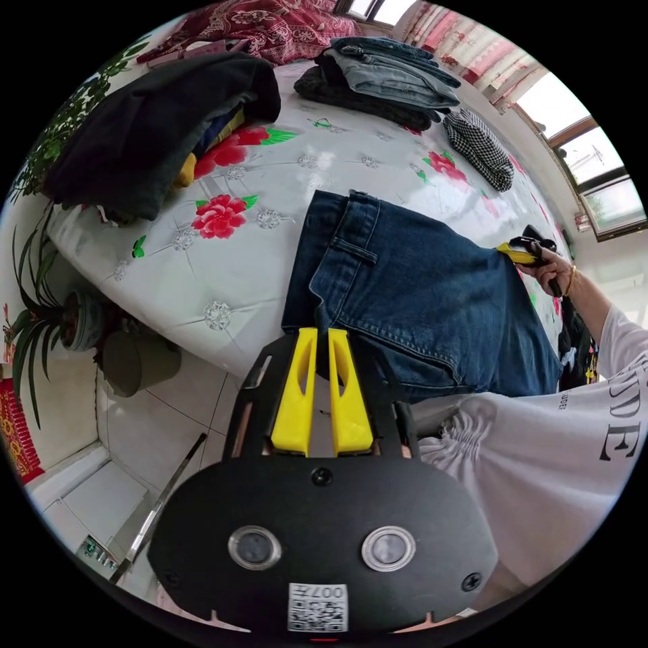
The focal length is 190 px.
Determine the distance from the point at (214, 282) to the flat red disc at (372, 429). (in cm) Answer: not found
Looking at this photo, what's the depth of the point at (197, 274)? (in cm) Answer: 22.6 centimetres
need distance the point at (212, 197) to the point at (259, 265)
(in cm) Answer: 16.7 centimetres
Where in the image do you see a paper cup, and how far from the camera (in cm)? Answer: not in the image
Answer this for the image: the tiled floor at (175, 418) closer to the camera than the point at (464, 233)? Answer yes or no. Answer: no
